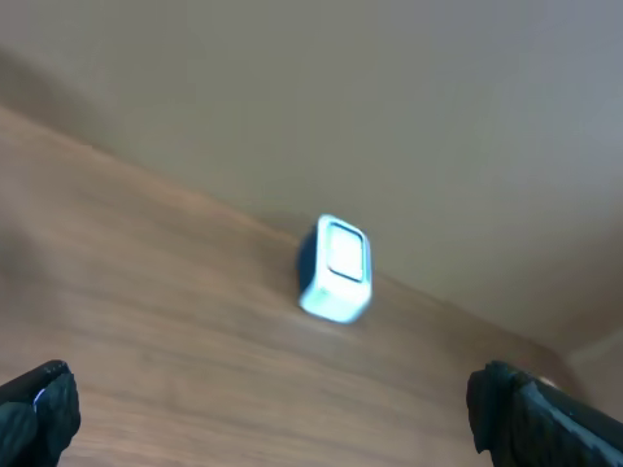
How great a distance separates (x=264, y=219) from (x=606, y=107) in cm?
49.9

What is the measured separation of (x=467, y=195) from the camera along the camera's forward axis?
2.207 ft

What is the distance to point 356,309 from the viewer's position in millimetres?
588

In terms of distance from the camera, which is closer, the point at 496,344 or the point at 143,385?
the point at 143,385

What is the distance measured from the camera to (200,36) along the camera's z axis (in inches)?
18.79

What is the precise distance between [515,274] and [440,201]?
25.4 centimetres

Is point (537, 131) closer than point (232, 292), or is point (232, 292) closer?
point (232, 292)

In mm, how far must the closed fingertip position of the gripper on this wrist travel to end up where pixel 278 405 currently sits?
381

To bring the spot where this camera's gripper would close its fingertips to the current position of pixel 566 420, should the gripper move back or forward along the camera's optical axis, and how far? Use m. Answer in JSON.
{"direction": "back", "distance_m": 0.023}

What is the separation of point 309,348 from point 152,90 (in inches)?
14.93

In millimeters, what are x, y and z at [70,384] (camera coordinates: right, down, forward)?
(-55, 34, 91)

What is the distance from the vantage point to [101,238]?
453 millimetres

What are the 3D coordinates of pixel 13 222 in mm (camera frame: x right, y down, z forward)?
(-301, -11, 400)

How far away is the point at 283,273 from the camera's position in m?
0.606

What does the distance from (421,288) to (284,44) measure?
511mm

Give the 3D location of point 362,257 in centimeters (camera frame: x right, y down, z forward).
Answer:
(7.1, 3.4, 60.8)

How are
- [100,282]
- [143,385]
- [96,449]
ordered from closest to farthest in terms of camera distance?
[96,449] → [143,385] → [100,282]

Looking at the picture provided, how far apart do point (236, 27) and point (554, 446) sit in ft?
1.644

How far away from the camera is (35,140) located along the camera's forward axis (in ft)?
1.617

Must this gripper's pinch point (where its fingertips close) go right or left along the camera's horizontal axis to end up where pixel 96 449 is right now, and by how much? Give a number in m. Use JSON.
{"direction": "left", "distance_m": 0.159}

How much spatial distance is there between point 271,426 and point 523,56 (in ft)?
1.714

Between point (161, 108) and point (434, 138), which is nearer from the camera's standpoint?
point (161, 108)

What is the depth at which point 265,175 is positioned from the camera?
24.07 inches

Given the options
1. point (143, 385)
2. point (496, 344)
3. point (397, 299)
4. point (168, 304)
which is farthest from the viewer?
point (496, 344)

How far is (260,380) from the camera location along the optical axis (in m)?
0.451

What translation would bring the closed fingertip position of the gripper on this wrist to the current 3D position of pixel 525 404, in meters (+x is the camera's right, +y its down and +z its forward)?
(0.049, -0.002, -0.012)

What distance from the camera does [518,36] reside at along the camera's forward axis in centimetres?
51.6
